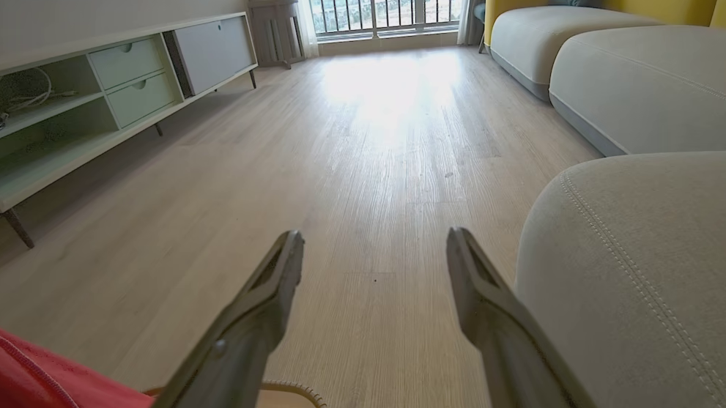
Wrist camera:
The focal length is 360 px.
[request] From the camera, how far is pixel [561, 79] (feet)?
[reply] Roughly 4.4 feet.
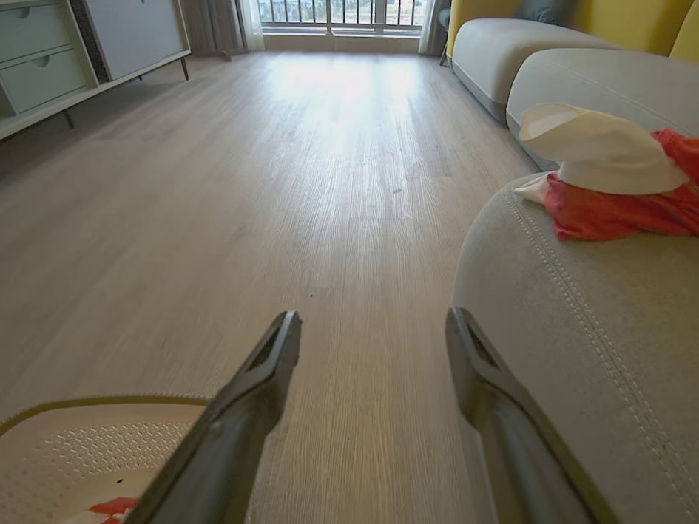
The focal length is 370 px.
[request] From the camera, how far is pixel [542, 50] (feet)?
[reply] Roughly 4.2 feet.
